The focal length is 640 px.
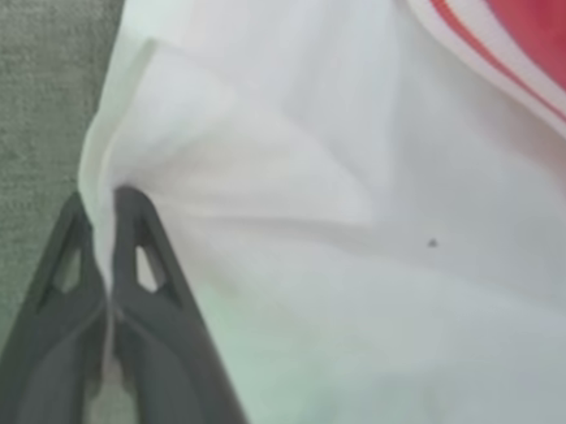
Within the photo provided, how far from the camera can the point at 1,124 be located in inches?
4.26

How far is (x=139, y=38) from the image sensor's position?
0.113 meters

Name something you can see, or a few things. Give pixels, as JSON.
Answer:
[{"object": "white sleeve", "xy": [331, 198]}]

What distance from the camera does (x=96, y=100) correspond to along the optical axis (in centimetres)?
11.5

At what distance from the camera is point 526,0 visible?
0.157 meters

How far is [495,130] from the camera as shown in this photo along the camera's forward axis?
17.5 centimetres

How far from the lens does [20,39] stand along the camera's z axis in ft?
0.349
